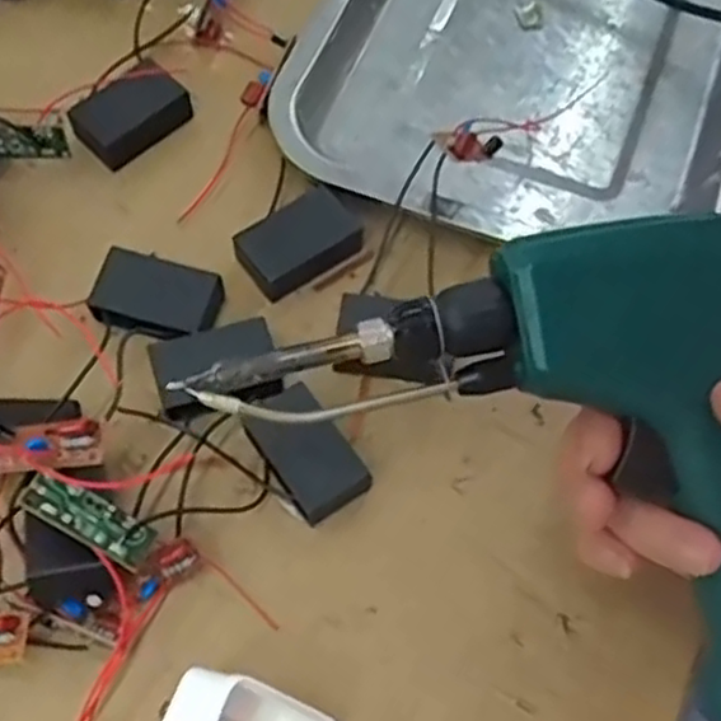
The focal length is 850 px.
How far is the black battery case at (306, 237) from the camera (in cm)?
36.8
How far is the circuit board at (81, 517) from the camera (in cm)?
28.7
